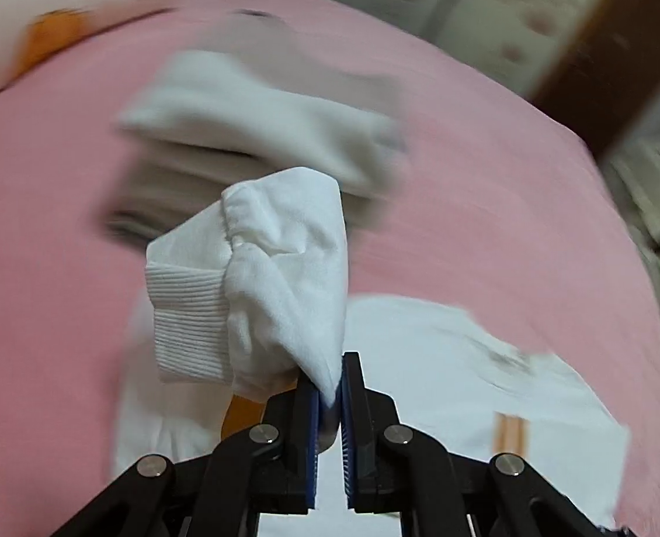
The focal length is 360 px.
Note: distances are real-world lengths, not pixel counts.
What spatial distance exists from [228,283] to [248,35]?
0.297 meters

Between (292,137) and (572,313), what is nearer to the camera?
(292,137)

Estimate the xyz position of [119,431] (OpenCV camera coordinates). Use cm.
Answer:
(-15.1, 11.7, 20.7)

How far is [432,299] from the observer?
0.389 m

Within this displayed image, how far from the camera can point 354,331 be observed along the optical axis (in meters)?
0.313

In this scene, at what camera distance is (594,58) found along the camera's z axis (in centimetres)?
175.7

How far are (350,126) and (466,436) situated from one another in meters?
0.285

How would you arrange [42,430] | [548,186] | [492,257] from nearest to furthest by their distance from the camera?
[42,430]
[492,257]
[548,186]

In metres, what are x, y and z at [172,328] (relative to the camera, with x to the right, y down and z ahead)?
(-0.062, 0.024, 0.132)

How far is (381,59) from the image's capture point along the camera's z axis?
81.9cm

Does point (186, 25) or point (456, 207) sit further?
point (186, 25)

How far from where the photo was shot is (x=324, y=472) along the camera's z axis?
241 millimetres

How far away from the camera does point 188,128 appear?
0.222 metres

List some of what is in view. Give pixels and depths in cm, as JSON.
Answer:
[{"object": "white sweatshirt", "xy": [441, 362], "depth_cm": 33.1}, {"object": "sleeve cuff", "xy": [190, 321], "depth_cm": 12.9}]

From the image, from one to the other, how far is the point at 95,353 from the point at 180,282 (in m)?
0.175

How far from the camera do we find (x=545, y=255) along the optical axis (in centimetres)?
53.9

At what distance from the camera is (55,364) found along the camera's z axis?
21.1cm

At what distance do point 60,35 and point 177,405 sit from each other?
661 millimetres
